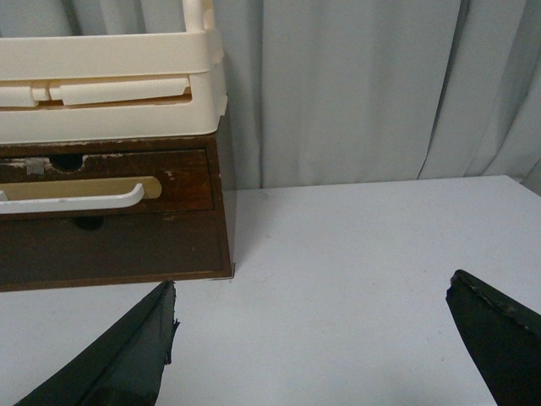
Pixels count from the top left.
Query: What's the forward offset of the handle near 132,198 from the fingertips along the tool axis?
A: 15.7 cm
B: 9.4 cm
C: 26.4 cm
D: 5.6 cm
Result: C
Query: Align with the handle near 132,198: left or right?
A: left
B: right
Result: A
